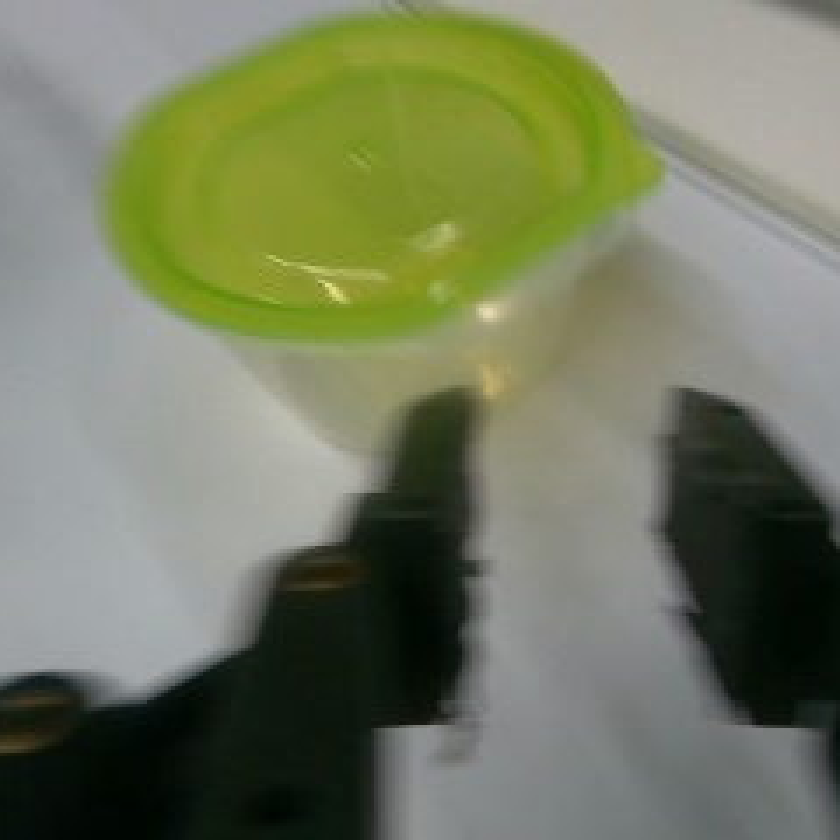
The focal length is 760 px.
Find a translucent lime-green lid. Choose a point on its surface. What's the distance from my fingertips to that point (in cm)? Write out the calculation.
Where the fingertips would meet: pixel (555, 463), depth ≈ 11.2 cm
Translucent lime-green lid: pixel (344, 183), depth ≈ 15.8 cm
Ahead = object depth - fingertip depth = 15.8 - 11.2 = 4.6 cm
Right of the fingertips ≈ -4.0 cm
Down from the fingertips ≈ -5.5 cm
Straight-line distance = sqrt(ahead^2 + right^2 + down^2) = sqrt(4.6^2 + (-4.0)^2 + (-5.5)^2) = 8.2 cm
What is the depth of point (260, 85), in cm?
17.0
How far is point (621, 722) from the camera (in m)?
0.141
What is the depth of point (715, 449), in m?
0.086
